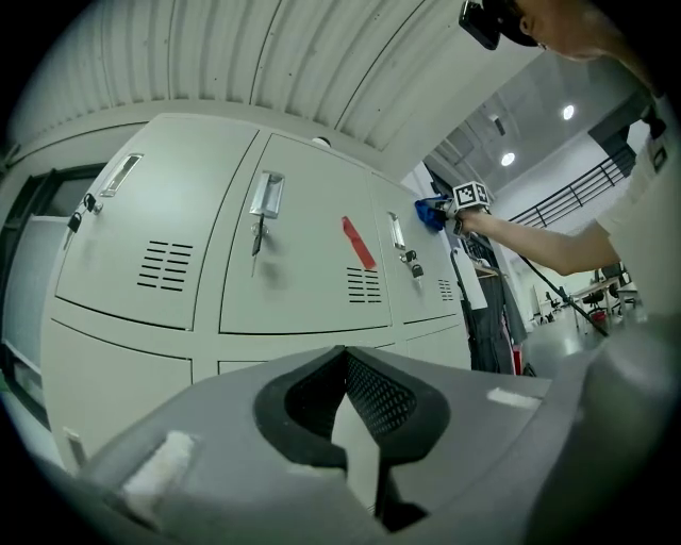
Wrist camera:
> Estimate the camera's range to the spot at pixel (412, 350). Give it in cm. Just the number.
27.2
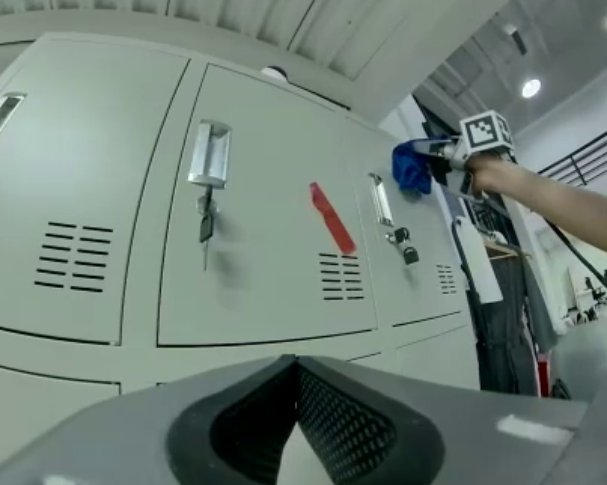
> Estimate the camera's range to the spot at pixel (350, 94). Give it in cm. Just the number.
136.9
